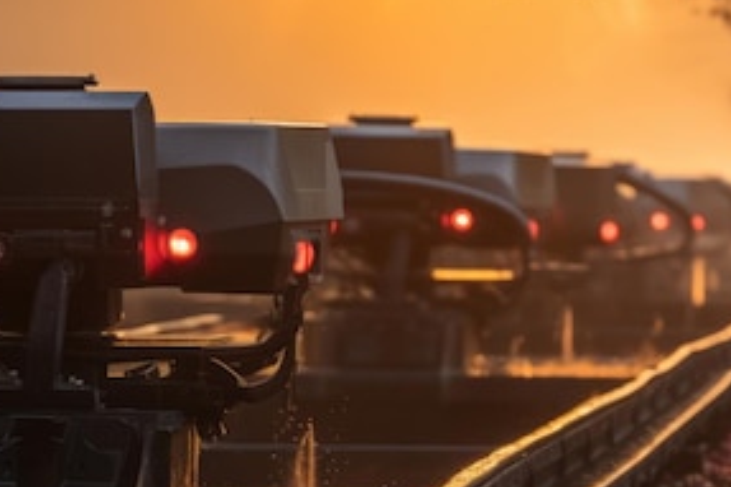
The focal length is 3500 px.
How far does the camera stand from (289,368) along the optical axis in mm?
13562

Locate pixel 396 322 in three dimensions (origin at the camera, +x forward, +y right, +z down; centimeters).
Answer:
(2346, 21, 53)

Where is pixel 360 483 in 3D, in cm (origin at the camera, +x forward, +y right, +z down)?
(1452, -2, 100)

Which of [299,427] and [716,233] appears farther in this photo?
[716,233]

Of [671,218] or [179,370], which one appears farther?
[671,218]

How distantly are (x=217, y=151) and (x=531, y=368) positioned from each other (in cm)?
1271

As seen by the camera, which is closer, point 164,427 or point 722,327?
point 164,427

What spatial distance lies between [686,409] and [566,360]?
7.36 m

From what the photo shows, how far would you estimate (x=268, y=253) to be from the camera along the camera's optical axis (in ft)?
41.7

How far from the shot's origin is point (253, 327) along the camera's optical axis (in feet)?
85.8

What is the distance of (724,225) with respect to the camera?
58246mm

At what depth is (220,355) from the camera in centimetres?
1315

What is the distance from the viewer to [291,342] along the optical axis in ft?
43.7

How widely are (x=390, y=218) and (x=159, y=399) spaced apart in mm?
11369

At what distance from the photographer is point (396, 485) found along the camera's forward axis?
14.4 m

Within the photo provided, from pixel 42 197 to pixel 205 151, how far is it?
0.97m

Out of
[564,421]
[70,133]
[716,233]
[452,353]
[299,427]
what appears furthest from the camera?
[716,233]

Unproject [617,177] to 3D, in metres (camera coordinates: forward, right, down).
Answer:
(35.21, 2.54, -0.67)

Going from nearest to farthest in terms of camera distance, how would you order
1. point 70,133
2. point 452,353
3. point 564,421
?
point 70,133 < point 564,421 < point 452,353

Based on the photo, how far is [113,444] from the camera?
11.5 m

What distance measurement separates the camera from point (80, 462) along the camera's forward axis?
11.5 m

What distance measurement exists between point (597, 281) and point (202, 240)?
2653 centimetres

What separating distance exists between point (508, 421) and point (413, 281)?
5.00m
